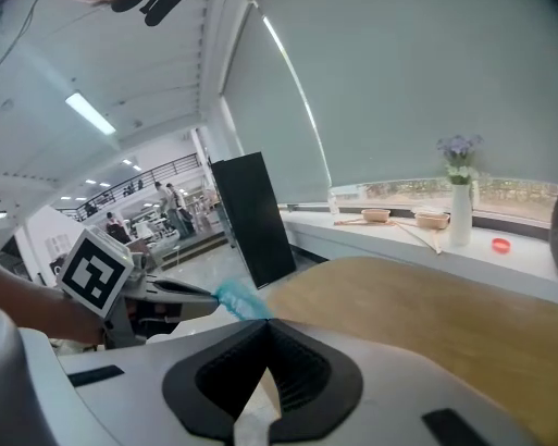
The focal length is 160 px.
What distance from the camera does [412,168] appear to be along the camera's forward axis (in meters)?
0.673

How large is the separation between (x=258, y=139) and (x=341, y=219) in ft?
4.777

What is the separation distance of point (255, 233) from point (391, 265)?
954 millimetres

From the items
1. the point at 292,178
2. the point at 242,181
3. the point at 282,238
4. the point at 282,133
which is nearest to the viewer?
the point at 242,181

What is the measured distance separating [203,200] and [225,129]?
230.5cm

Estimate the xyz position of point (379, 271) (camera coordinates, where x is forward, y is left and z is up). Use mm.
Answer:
(441, -303, -140)

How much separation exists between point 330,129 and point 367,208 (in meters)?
0.596

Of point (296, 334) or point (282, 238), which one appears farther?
point (282, 238)

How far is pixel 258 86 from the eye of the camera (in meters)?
1.464

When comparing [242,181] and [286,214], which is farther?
[286,214]

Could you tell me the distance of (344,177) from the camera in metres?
1.088

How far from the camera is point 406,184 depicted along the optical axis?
0.762 metres

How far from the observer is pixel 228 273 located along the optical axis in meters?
1.745

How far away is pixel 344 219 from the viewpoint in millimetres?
1158

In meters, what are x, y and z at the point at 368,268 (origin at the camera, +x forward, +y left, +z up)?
(0.473, -0.284, -0.138)

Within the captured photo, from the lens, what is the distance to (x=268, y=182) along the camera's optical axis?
1.236 metres

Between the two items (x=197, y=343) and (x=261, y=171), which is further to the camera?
(x=261, y=171)

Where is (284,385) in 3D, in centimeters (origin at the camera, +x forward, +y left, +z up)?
(7.4, -0.5, -10.0)

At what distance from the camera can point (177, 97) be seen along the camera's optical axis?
7.251 feet

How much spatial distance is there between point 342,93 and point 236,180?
0.879 meters

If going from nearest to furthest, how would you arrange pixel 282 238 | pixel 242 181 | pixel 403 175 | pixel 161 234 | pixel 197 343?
pixel 197 343 < pixel 403 175 < pixel 242 181 < pixel 282 238 < pixel 161 234

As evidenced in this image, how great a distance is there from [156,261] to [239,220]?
9.655 feet

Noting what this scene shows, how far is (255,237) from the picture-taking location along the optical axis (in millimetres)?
1238
